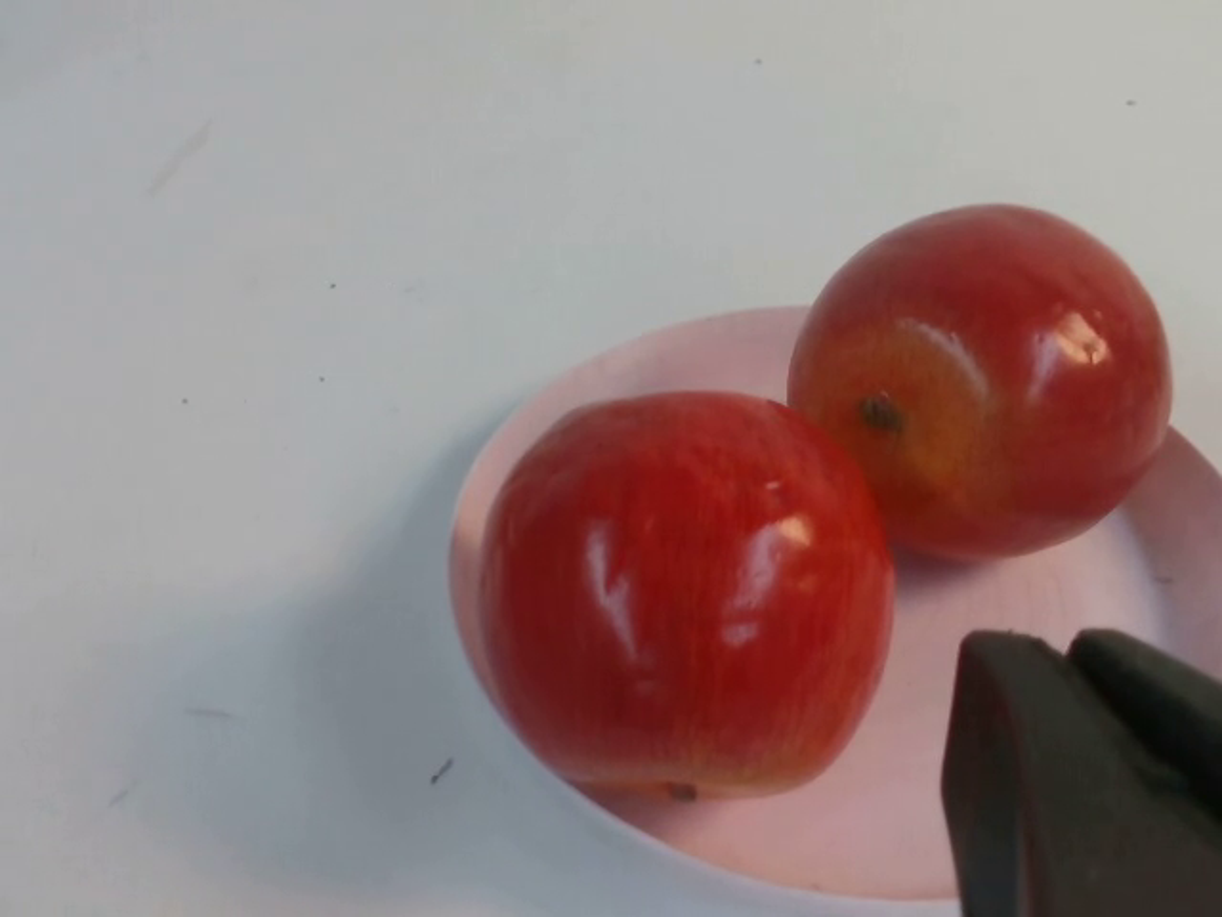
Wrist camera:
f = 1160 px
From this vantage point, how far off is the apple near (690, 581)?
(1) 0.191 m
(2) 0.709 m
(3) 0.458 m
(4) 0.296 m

(1)

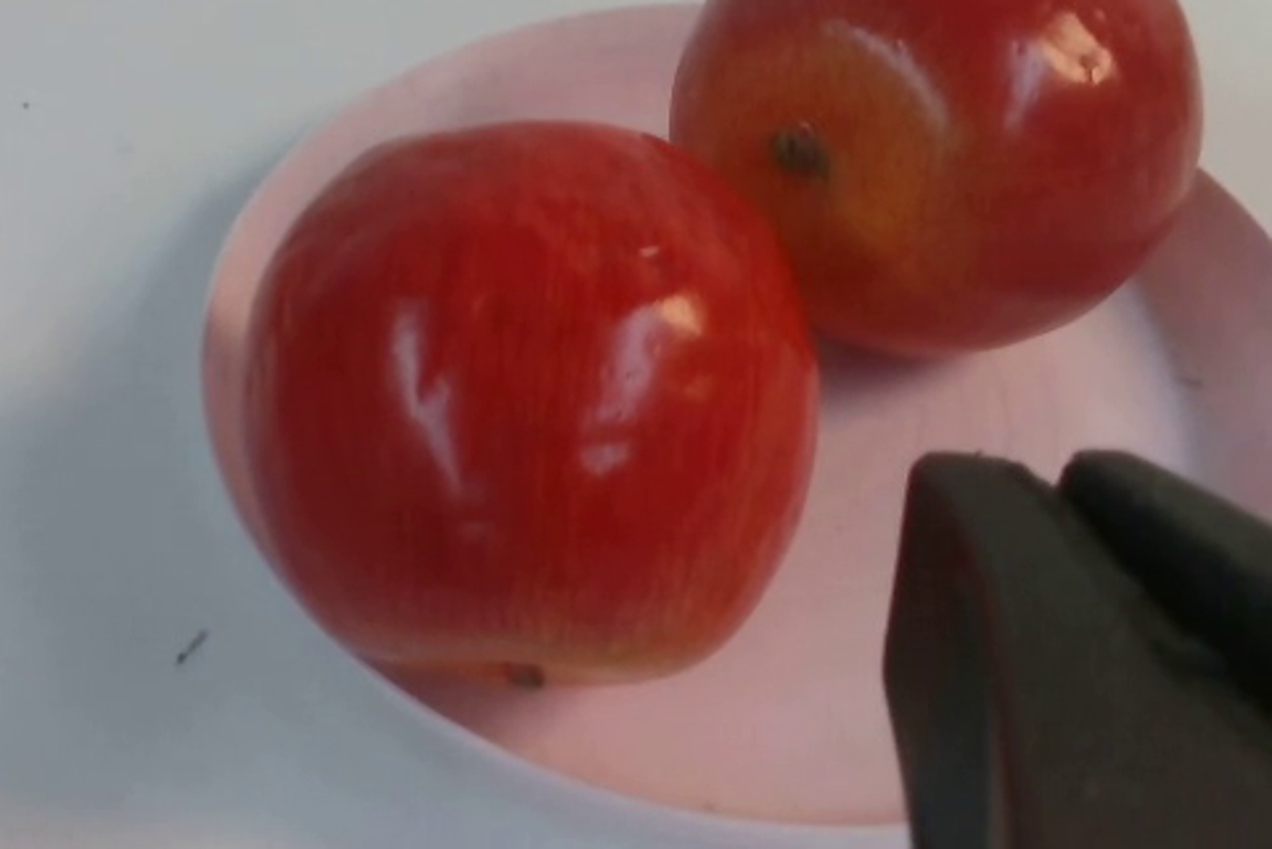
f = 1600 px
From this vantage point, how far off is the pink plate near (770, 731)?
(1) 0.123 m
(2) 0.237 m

(2)

